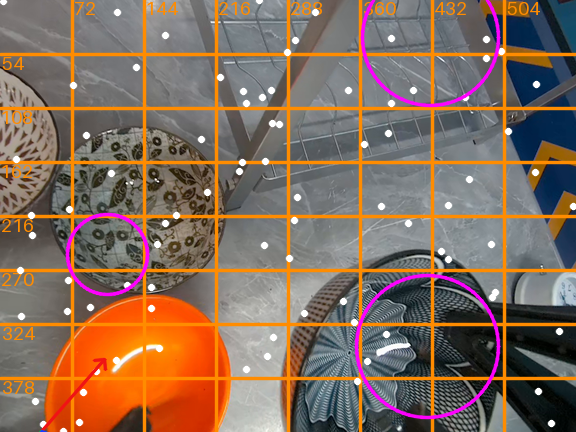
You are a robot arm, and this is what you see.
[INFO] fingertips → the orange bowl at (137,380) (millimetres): 192
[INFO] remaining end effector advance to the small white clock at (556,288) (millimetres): 261
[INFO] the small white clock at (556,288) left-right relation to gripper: right
